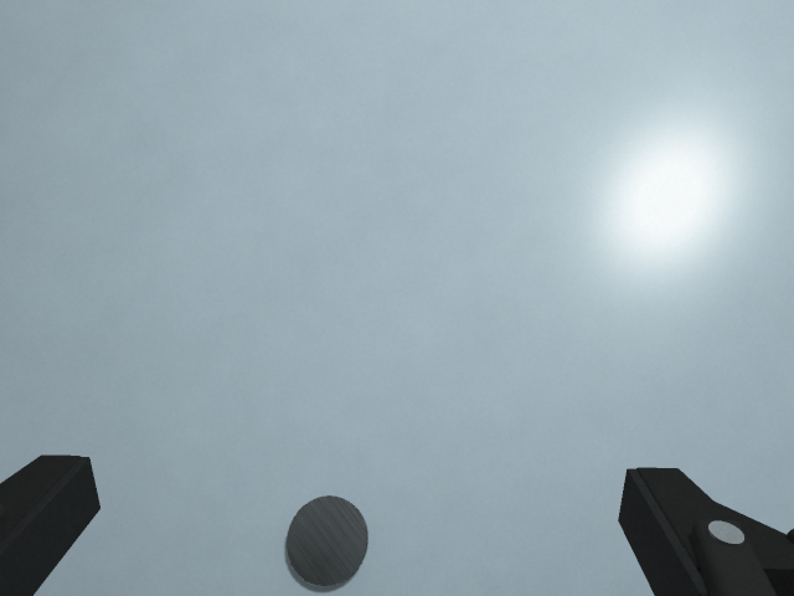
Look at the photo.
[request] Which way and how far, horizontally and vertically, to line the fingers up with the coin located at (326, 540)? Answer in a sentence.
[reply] The offset is 0.6 inches to the left and 2.2 inches down.
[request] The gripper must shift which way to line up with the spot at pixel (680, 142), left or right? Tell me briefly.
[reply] right
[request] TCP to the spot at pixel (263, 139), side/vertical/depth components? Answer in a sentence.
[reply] The fingertips need to go 2.2 inches to the left, 2.0 inches up and 6.5 inches forward.
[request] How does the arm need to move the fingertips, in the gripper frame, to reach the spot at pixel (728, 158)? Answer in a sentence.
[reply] That's 4.9 inches to the right, 1.9 inches up and 5.0 inches forward.
